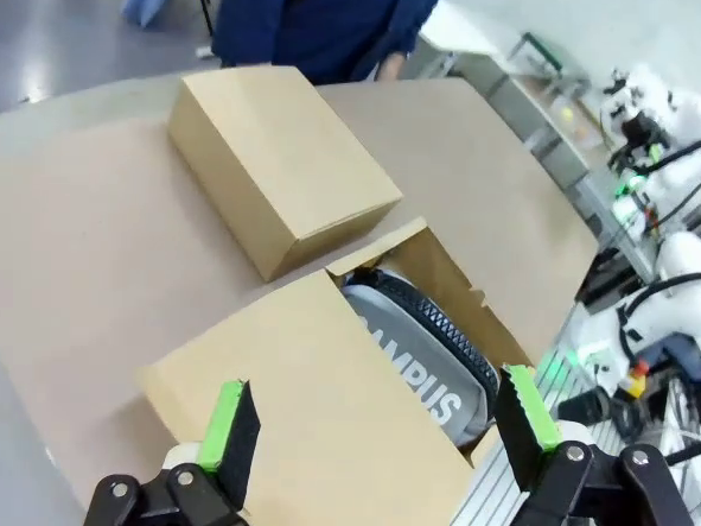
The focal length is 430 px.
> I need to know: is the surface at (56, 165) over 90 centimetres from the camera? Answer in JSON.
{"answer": false}
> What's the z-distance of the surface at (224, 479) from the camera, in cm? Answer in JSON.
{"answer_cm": 9.5}
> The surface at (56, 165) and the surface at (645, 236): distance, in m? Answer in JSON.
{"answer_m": 2.356}
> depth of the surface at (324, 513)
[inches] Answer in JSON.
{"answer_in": 10.1}
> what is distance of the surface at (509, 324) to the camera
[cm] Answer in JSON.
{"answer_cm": 64.3}
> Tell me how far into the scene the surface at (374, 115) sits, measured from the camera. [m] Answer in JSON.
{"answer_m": 0.753}
